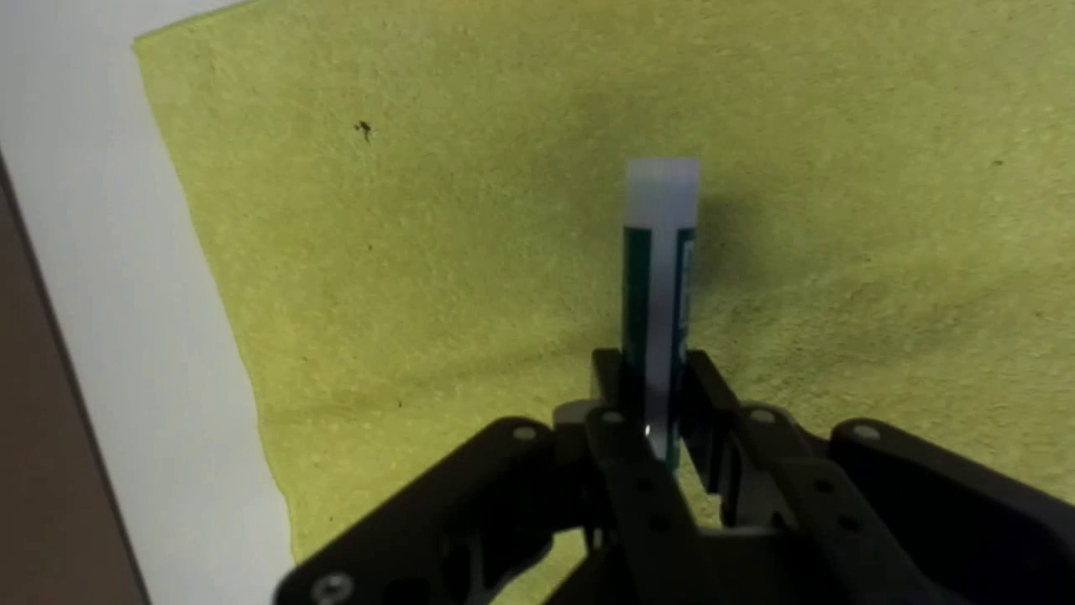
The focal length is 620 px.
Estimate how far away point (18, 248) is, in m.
0.25
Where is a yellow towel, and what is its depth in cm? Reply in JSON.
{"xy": [412, 246], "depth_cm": 22.7}
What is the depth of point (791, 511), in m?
0.09
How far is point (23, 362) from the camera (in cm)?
24.4
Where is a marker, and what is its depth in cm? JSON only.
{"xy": [662, 177], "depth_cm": 14.5}
